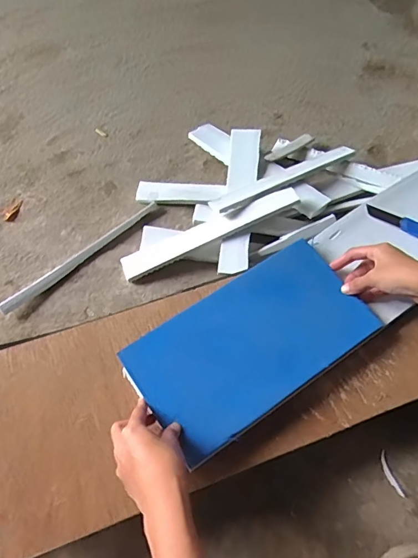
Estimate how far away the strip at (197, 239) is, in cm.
65.3
